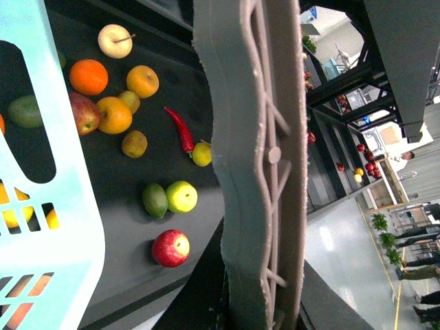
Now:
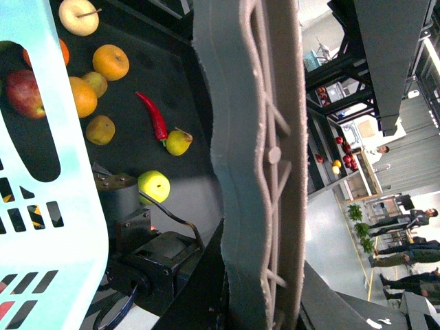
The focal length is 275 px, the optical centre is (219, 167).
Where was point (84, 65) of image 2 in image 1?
[120, 85]
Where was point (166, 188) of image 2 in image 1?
[194, 197]
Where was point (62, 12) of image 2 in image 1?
[102, 39]
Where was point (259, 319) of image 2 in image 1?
on the gripper
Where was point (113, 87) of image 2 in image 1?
[146, 104]
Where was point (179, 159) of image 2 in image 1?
[205, 170]
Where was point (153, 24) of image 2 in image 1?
[180, 44]
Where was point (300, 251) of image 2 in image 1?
on the gripper
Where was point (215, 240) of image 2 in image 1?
on the gripper
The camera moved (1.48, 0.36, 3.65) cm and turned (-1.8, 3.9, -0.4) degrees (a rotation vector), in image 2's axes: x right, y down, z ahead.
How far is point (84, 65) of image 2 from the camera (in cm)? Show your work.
In image 1: (120, 85)
Lens distortion: small
Corrected for the turn = (120, 85) rotated by (1.8, -3.9, 0.4) degrees = (98, 72)
Disparity in x = 98 − 84 = 14 px
Pixels from centre = 98 − 219 = -121 px
Depth = (focal length × move right − pixels from centre × move ahead) / disparity = (275 × 1.48 − (-121) × 3.65) / 14 = (407 − (-441.65)) / 14 = 848.65 / 14 = 60.6 cm
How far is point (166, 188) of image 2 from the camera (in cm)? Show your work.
In image 1: (194, 197)
Lens distortion: small
Corrected for the turn = (194, 197) rotated by (1.8, -3.9, 0.4) degrees = (175, 188)
Disparity in x = 175 − 166 = 9 px, too small to triangulate
Depth by eye ≈ 62.8 cm
